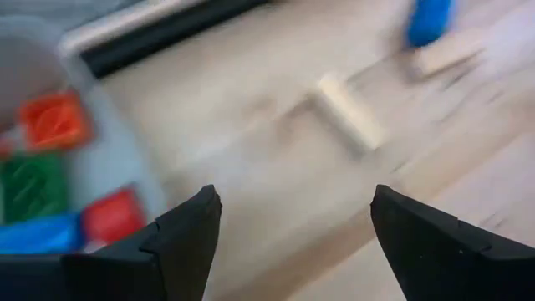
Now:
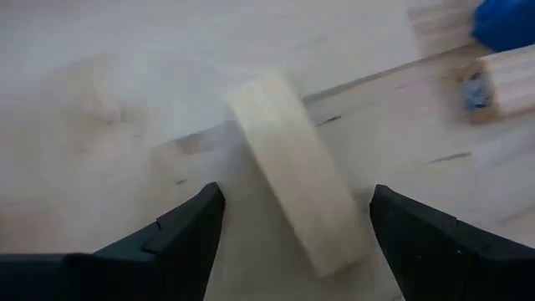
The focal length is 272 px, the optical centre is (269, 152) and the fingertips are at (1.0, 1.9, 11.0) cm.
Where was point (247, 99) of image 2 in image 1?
[323, 90]
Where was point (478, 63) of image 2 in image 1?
[417, 52]
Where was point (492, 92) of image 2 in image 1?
[425, 64]
